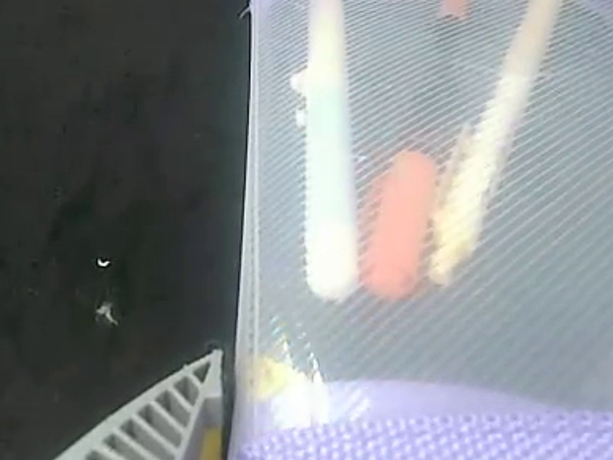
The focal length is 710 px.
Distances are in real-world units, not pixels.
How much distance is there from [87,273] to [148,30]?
9.1 cm

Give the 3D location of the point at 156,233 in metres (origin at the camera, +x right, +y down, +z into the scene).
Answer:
(-0.052, 0.001, 0.249)

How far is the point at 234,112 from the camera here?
0.256 metres

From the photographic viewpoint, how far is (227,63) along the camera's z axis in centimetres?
26.0

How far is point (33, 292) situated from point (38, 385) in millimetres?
32

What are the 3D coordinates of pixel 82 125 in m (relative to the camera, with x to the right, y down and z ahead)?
(-0.080, -0.037, 0.258)

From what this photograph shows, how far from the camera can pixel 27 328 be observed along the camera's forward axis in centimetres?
24.5

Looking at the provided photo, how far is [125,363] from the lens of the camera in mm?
241

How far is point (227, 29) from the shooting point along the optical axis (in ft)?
0.864

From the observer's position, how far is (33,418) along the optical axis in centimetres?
23.9

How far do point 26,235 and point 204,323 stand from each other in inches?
2.76

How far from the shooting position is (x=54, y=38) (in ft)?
0.869

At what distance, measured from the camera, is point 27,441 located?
0.779 feet
